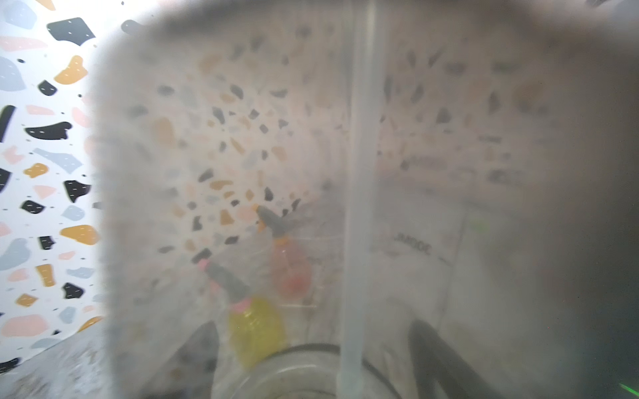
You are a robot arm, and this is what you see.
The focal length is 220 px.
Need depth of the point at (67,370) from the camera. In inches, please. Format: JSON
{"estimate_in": 16.5}
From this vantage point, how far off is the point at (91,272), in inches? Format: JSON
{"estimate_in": 19.6}
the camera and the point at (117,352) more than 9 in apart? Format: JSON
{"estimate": true}
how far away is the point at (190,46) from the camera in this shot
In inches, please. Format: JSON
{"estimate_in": 19.6}
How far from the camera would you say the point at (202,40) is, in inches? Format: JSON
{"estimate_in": 20.0}
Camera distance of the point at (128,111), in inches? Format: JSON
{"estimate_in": 18.3}
